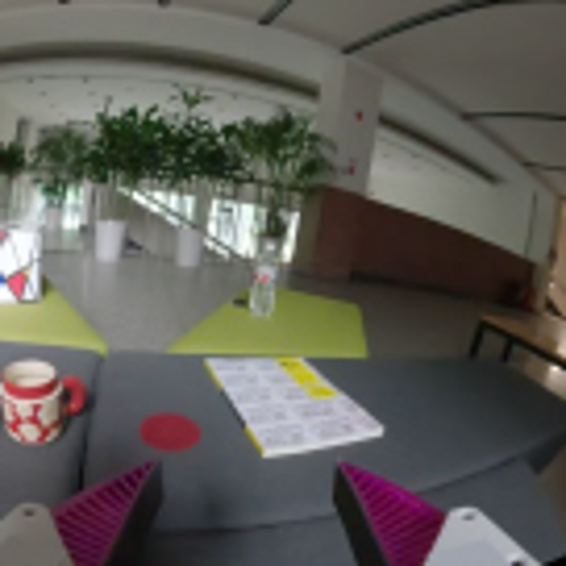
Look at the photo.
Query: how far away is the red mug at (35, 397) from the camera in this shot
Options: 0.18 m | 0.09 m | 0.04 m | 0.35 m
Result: 0.35 m
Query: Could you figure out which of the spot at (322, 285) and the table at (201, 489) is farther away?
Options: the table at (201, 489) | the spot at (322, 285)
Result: the spot at (322, 285)
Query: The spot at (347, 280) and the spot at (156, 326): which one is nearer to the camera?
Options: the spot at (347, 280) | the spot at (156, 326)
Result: the spot at (156, 326)
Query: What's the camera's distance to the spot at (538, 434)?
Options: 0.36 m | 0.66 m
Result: 0.66 m
